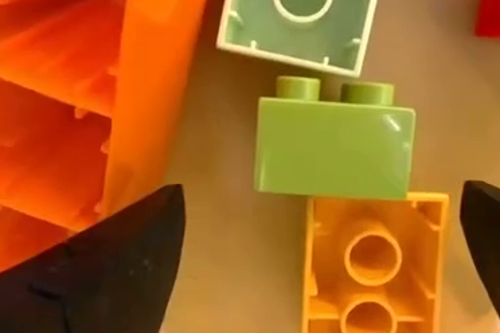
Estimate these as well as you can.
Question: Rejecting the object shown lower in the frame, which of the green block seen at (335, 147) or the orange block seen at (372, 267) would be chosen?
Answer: the green block

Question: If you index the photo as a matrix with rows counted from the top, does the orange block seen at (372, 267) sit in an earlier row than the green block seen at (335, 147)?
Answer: no

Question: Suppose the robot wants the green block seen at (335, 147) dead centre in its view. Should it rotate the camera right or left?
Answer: right

